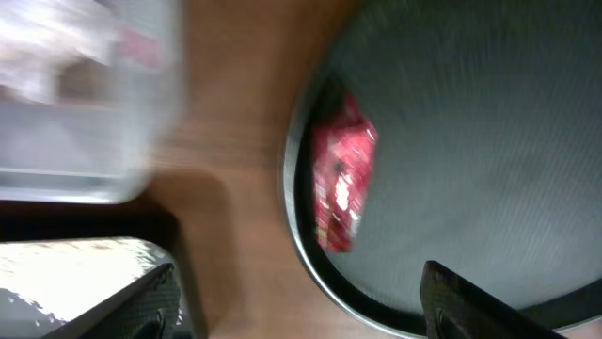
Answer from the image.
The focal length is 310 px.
Q: Is it pixel (381, 282) or pixel (157, 169) that's farther from the camera? Answer in a sentence.
A: The farther one is pixel (381, 282).
Q: Is it pixel (485, 260) or pixel (233, 179) that's farther from the camera? Answer in a sentence.
A: The farther one is pixel (485, 260).
Q: Is it pixel (171, 60) or pixel (56, 303) that's farther from the camera? Answer in a sentence.
A: The farther one is pixel (56, 303).
Q: Find out if pixel (20, 285) is farther than 200 mm from the camera
True or false?
A: True
